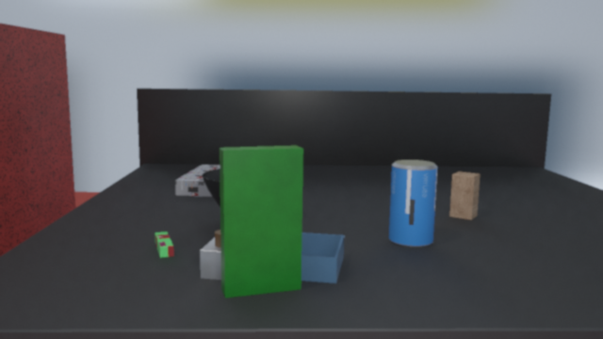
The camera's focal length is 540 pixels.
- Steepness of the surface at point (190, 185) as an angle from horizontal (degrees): 89
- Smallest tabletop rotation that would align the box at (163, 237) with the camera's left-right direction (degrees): 69
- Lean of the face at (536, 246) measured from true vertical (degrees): 90
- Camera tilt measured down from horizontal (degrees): 10
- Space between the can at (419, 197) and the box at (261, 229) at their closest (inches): 8.2
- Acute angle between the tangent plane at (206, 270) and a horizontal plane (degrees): 90
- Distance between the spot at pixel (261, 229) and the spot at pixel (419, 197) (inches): 10.8
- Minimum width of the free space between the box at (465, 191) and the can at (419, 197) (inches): 5.9
